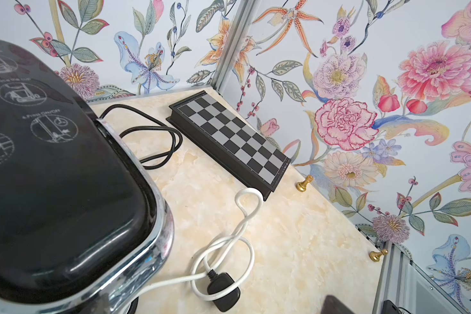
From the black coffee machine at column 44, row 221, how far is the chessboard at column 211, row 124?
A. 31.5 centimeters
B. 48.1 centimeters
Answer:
B. 48.1 centimeters
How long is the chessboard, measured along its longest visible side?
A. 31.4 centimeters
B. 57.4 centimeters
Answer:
A. 31.4 centimeters
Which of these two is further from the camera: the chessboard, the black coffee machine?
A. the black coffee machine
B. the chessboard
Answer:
B. the chessboard
